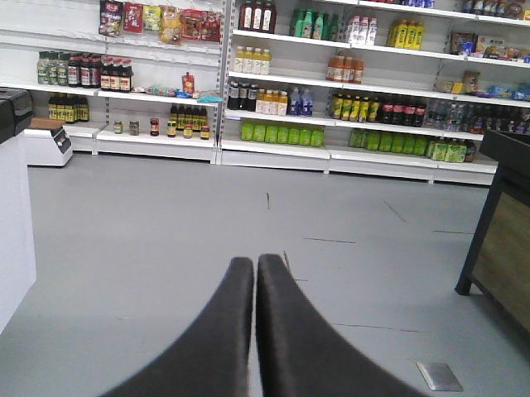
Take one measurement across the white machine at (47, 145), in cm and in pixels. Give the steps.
Actual size: about 32.0 cm
Edge pixels: (47, 166), (49, 120)
Apparent size = sqrt((49 - 47)^2 + (166 - 120)^2) = 46 px
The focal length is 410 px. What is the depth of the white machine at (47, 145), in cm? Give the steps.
Distance = focal length * actual size / apparent size = 410 * 32.0 / 46 = 285.2 cm
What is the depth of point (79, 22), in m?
3.148
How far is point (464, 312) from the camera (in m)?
1.753
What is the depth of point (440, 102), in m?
3.478
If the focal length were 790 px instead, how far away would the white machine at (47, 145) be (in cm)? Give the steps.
Distance = focal length * actual size / apparent size = 790 * 32.0 / 46 = 549.6 cm
